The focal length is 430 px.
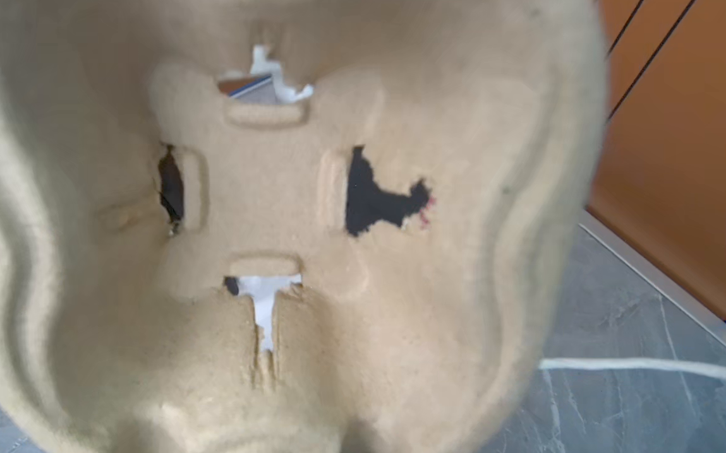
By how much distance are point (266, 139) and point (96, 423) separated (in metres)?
0.069

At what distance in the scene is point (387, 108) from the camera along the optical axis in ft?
0.319

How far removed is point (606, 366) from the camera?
46.4 cm

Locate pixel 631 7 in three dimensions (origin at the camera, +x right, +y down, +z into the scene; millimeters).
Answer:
(240, -188, 474)

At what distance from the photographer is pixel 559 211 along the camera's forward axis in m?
0.077

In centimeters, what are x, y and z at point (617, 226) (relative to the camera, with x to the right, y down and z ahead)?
(28.6, 0.2, 57.9)

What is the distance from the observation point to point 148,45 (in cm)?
7.1

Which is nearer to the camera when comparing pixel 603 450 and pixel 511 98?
pixel 511 98

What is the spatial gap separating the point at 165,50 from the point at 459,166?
2.30 inches

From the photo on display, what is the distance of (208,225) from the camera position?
10.4 cm

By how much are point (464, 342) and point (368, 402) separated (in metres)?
0.028

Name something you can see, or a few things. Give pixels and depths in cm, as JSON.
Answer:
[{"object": "tan pulp cup carrier", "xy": [265, 177], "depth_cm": 10.3}]

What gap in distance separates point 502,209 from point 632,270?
52.3 centimetres

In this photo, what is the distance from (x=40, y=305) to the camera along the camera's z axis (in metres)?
0.065

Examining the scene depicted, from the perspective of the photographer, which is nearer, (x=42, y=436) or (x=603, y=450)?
(x=42, y=436)

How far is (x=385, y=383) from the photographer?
0.104 m

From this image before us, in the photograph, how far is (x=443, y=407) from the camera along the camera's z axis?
0.094 meters

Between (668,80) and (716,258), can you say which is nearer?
(668,80)
